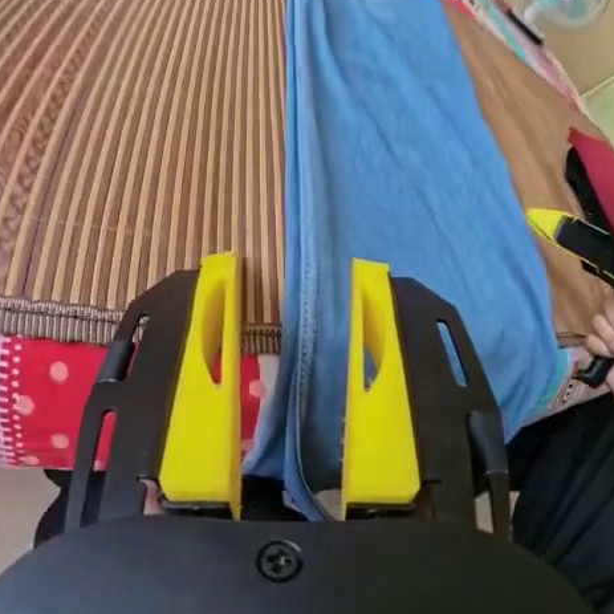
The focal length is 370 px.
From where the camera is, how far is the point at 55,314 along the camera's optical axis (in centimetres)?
12.0

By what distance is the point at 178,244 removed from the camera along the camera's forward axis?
154mm

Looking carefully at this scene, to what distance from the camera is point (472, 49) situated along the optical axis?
1.754 feet

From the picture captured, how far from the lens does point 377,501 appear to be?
0.213ft

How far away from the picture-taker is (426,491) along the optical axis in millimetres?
66

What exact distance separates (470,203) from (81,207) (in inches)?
10.16

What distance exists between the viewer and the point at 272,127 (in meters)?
0.203

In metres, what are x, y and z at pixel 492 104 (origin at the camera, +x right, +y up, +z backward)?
(0.274, 0.288, -0.456)

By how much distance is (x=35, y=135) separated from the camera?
13.5cm

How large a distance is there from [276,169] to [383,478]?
16.8cm

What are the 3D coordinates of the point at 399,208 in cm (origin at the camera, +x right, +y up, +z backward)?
(5.9, 6.1, -22.7)

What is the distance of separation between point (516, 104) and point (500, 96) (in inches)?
2.27

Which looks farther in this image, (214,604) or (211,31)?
(211,31)

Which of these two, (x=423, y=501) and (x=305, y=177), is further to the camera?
(x=305, y=177)

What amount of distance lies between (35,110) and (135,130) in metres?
0.054

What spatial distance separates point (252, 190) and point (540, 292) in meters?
0.228

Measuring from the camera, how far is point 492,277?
0.251 meters

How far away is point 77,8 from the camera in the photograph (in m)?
0.165

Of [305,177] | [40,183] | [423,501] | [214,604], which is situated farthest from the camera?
[305,177]

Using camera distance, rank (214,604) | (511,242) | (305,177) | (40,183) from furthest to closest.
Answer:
(511,242) → (305,177) → (40,183) → (214,604)

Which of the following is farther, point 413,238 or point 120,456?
point 413,238

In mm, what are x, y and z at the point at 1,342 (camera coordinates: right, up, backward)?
(-110, -16, -109)

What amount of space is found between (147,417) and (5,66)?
0.675 ft
